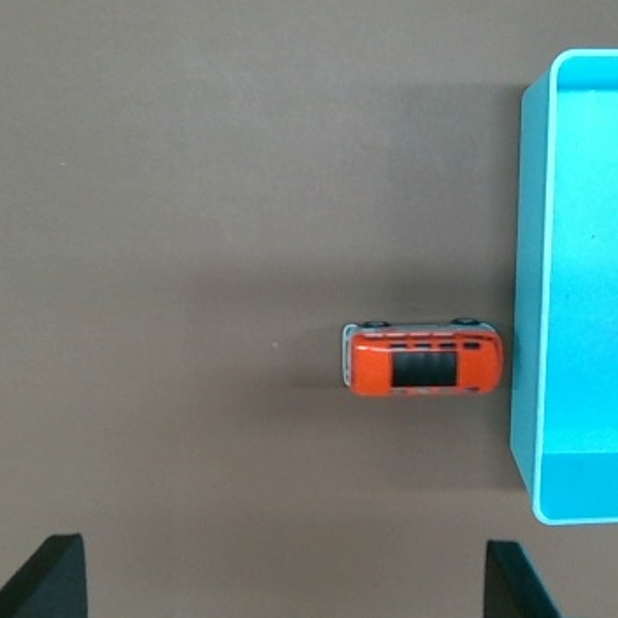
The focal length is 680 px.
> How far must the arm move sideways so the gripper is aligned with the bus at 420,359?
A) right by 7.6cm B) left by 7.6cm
A)
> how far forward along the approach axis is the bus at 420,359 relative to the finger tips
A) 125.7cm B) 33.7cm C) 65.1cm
B)
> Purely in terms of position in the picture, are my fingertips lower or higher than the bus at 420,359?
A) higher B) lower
B)
